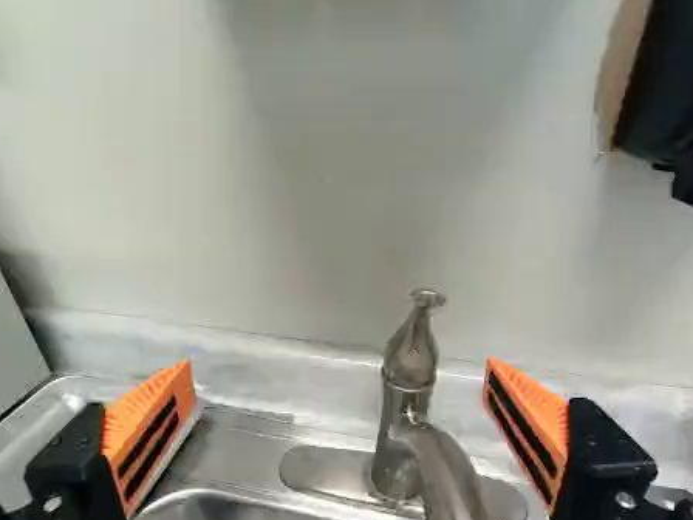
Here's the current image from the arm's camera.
Note to self: check how much farther the spot at pixel [644, 328] is from the camera than the spot at pixel [583, 84].
(1) 212 millimetres
(2) 108 millimetres
(3) 77 millimetres
(4) 151 millimetres
3
What is the depth value of the spot at pixel [517, 390]?
(1) 147 millimetres
(2) 74 millimetres
1
At what distance from the camera does the spot at pixel [506, 519] appear?
(1) 142 millimetres
(2) 352 millimetres
(3) 223 millimetres
(4) 555 millimetres
2
Range to the spot at pixel [591, 106]?
(1) 64 millimetres
(2) 308 millimetres
(3) 141 millimetres
2
Range to the spot at pixel [172, 461]?
(1) 405 millimetres
(2) 231 millimetres
1
The spot at pixel [58, 41] is how far from the camera?
(1) 38 millimetres
(2) 80 millimetres
(3) 360 millimetres
(4) 170 millimetres
3
Quick check: how far is the spot at pixel [583, 84] from the spot at pixel [506, 519]?
(1) 195 millimetres
(2) 398 millimetres
2
